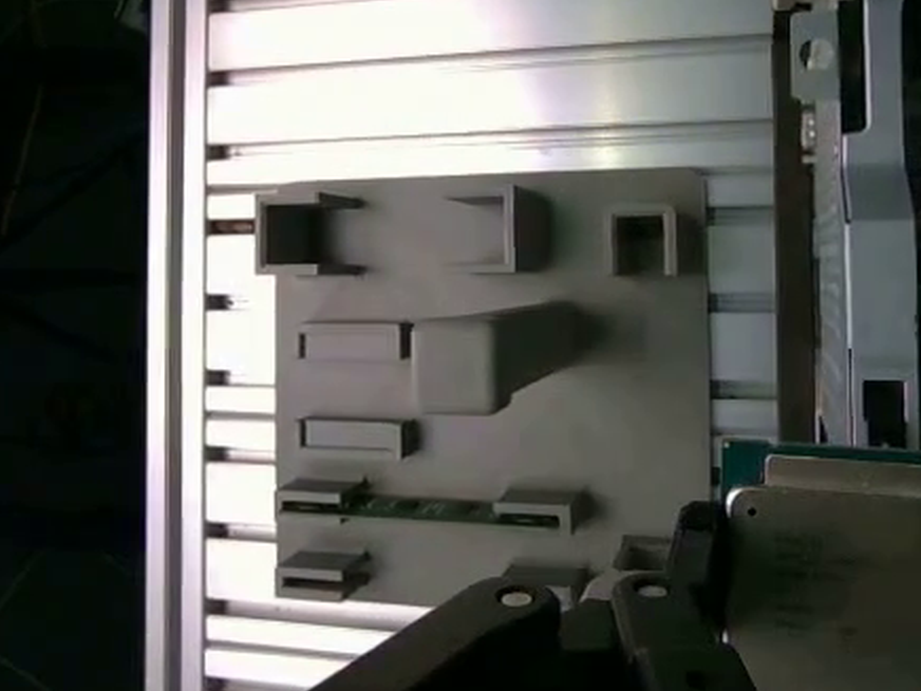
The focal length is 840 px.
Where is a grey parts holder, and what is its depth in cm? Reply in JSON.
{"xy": [495, 391], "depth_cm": 25.8}
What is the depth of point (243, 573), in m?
0.433
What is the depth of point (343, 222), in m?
0.422
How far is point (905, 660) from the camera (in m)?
0.151
